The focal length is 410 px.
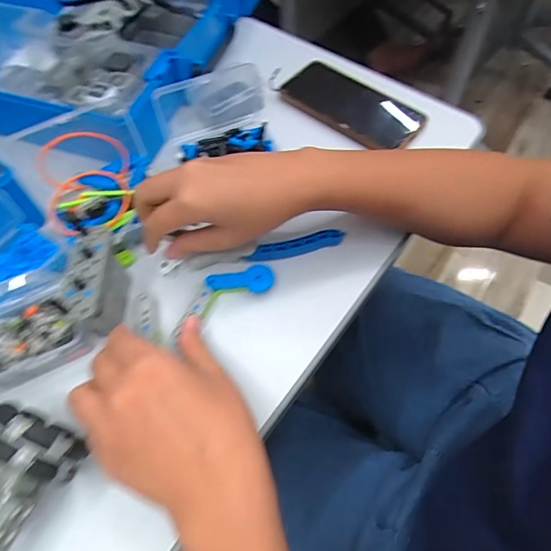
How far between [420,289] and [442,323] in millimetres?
65

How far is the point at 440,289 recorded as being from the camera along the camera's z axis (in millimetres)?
548

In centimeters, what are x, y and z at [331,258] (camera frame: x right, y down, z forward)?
(5.1, -1.6, 36.1)

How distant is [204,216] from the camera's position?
28.4 centimetres

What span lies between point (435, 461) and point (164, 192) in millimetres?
355

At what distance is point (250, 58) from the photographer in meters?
0.513

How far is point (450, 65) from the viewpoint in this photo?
1.340 metres

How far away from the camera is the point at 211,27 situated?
0.457 m

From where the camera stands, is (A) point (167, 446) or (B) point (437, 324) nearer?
(A) point (167, 446)

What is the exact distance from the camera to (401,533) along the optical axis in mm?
379

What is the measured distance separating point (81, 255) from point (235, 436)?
6.74 inches

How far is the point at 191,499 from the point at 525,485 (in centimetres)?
19.2

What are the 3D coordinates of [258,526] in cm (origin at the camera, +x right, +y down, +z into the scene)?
(-0.8, 12.6, 21.5)

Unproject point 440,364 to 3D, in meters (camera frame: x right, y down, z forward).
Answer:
(0.186, 0.099, 0.459)

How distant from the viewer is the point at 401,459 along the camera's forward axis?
439 millimetres

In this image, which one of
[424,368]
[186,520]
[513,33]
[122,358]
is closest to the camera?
[186,520]

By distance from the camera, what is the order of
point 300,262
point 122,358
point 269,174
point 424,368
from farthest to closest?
point 424,368 > point 300,262 > point 269,174 > point 122,358

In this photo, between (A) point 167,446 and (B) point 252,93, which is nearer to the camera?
(A) point 167,446

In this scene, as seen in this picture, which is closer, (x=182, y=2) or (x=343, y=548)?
(x=343, y=548)

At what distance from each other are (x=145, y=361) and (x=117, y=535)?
0.469 feet

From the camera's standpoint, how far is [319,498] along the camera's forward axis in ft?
1.386

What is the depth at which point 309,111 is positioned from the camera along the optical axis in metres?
0.438

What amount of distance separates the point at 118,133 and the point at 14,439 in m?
0.252
